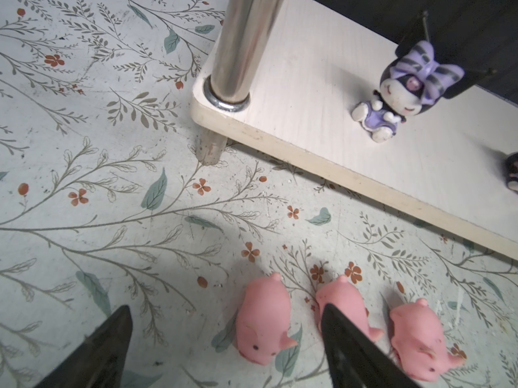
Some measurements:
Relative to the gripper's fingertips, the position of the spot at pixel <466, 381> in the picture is lower.
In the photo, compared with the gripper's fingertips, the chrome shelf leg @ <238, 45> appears higher.
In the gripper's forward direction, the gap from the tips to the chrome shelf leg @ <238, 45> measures 6.4 cm.
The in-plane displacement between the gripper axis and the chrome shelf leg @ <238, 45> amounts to 0.8 cm to the right and 9.9 cm up.
